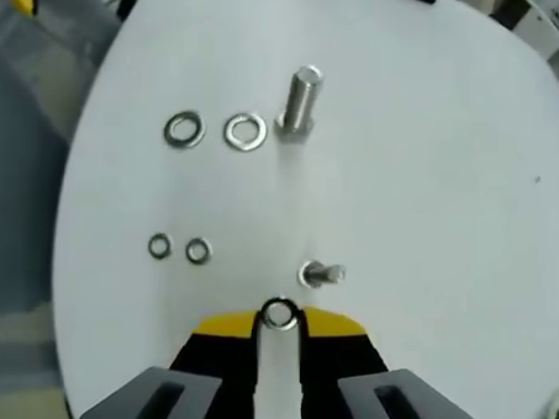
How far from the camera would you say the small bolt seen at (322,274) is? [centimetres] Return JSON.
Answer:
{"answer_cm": 14.1}
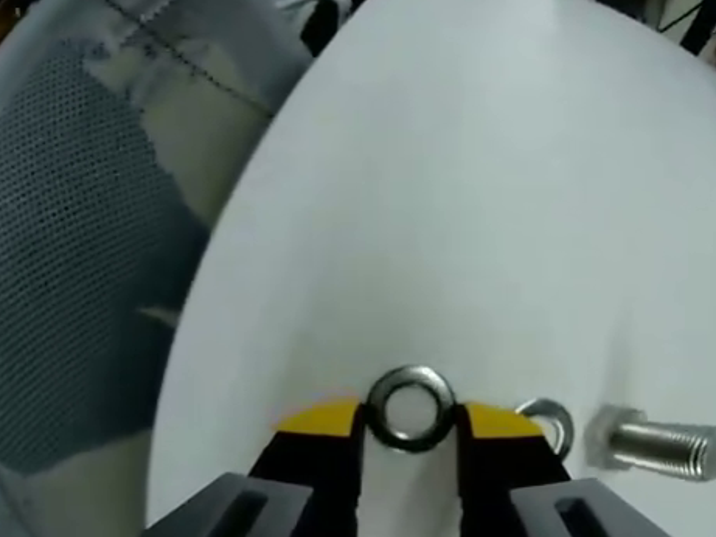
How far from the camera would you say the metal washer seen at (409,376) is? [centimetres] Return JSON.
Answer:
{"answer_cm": 12.1}
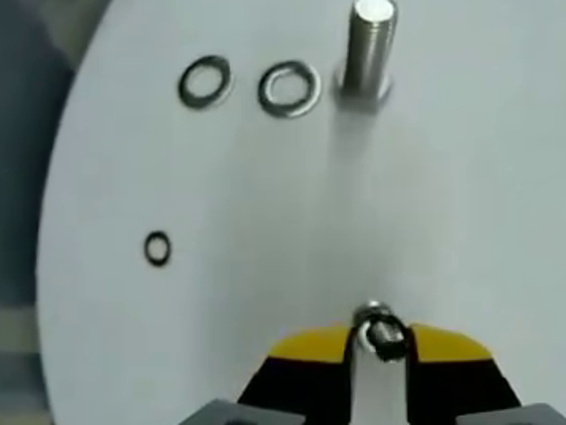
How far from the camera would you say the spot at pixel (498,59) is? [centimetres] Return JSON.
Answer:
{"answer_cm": 15.8}
